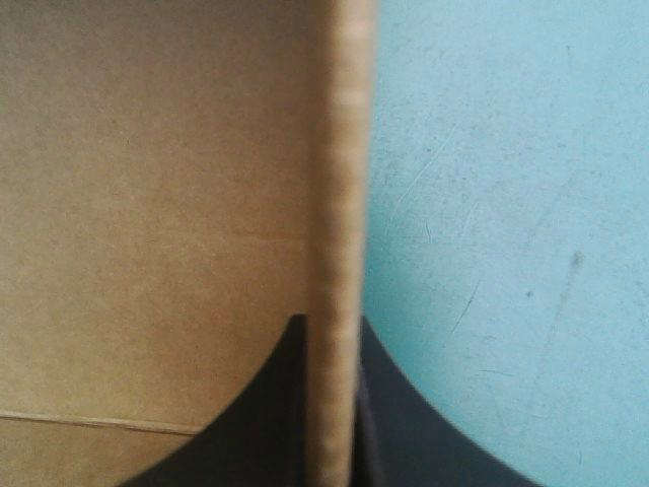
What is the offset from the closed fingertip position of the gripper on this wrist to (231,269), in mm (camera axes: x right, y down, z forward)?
(-35, -14, 63)

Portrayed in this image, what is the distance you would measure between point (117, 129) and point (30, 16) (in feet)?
0.143

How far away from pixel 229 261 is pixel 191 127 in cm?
5.0

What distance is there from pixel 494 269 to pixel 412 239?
0.186 ft

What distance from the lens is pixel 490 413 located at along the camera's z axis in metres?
0.323

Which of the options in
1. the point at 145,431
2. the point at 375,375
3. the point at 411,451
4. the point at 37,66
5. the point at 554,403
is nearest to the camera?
the point at 411,451

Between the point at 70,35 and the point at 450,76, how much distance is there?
258mm

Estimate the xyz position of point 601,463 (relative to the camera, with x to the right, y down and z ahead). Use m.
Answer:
(0.172, 0.150, 0.310)

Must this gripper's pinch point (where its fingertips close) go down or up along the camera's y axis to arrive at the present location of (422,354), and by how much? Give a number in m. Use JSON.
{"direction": "down", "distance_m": 0.057}

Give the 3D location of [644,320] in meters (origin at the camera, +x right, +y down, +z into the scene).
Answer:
(0.202, 0.063, 0.318)

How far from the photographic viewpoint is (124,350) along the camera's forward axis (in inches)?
7.80

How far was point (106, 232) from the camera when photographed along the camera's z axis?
0.186 meters

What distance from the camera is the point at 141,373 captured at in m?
0.200

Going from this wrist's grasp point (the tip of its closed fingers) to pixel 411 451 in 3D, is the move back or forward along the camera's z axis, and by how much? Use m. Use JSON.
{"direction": "back", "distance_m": 0.055}

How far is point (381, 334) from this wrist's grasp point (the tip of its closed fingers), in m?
0.223

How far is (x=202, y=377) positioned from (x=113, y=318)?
42 millimetres

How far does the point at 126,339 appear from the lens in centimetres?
19.7

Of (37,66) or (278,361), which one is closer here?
(278,361)

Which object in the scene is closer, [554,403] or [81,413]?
[81,413]

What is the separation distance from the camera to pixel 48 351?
202mm

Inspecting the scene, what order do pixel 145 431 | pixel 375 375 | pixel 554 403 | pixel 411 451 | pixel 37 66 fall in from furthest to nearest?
pixel 554 403 → pixel 145 431 → pixel 37 66 → pixel 375 375 → pixel 411 451

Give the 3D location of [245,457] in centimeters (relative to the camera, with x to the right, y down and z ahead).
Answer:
(-1.0, 3.1, 6.5)

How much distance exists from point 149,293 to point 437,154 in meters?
0.227

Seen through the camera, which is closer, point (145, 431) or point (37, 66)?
point (37, 66)

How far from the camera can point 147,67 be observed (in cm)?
16.9

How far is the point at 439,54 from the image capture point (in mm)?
358

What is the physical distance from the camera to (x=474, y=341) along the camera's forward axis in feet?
1.082
